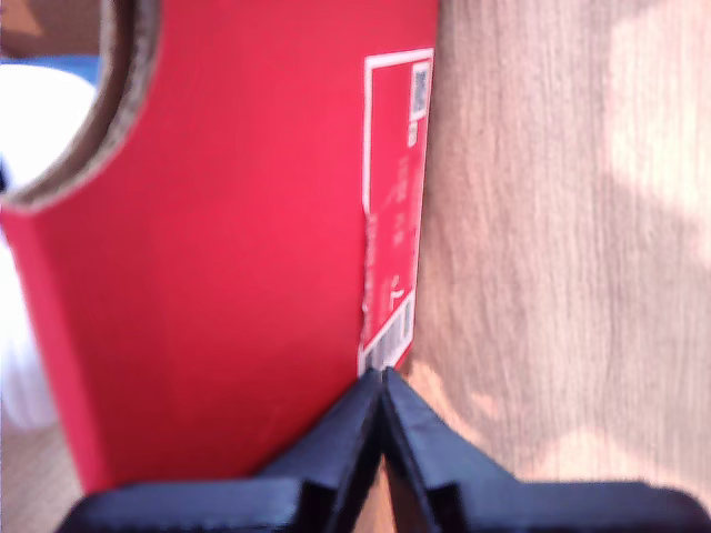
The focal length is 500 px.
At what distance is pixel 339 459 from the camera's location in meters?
0.086

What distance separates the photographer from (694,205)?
12.2 cm

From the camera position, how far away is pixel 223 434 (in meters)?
0.075

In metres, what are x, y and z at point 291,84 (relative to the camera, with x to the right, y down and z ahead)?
(-0.011, -0.028, 0.073)

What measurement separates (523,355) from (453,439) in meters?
0.070

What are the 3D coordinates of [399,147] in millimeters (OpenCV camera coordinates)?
(7, -30, 115)

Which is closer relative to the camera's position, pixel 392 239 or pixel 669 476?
pixel 392 239

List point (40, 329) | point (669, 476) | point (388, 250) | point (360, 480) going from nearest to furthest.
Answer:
point (40, 329)
point (360, 480)
point (388, 250)
point (669, 476)

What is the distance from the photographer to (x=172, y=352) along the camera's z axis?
0.203ft

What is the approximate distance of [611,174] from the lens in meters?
0.128

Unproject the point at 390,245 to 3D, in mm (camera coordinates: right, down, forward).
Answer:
(6, -8, 122)

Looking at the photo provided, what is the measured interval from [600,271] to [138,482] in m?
0.121

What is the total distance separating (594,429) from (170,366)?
0.134 meters

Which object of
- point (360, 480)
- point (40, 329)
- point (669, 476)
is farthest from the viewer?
point (669, 476)

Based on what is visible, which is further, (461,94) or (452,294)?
(452,294)

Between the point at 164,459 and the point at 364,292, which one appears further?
the point at 364,292

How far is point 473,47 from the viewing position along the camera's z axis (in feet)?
0.431

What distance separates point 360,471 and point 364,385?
0.026 meters

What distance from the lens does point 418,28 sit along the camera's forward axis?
0.375ft

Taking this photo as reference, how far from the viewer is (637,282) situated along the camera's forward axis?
13.4cm

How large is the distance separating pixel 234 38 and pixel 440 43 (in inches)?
3.44

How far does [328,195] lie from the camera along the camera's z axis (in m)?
0.088

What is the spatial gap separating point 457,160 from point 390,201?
37 millimetres
